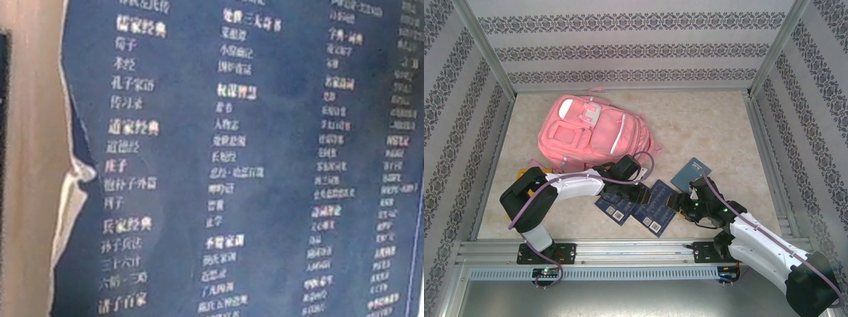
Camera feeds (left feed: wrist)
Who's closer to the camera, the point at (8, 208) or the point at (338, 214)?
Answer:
The point at (8, 208) is closer.
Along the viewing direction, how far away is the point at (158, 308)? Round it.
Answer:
0.12 m from the camera.
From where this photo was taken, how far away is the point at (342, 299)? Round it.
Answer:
I'd say 0.16 m.
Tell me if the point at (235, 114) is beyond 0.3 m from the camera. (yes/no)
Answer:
No.
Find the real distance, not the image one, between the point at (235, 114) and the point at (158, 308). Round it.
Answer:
~0.04 m
